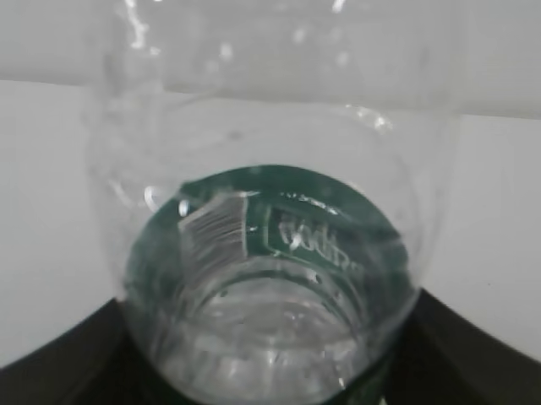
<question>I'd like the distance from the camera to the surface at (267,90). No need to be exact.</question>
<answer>38cm.</answer>
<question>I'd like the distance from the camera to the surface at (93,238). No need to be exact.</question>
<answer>21cm.</answer>
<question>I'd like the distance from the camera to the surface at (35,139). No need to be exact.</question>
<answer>30cm.</answer>
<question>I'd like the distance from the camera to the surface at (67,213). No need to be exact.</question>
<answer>23cm.</answer>
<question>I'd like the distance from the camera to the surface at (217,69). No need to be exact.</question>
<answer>38cm.</answer>
